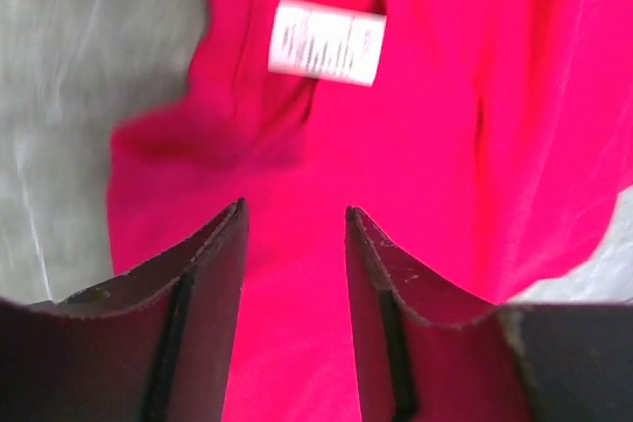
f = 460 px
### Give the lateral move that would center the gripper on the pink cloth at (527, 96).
125 millimetres to the right

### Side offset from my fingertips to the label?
7 millimetres to the right

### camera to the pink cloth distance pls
256 millimetres

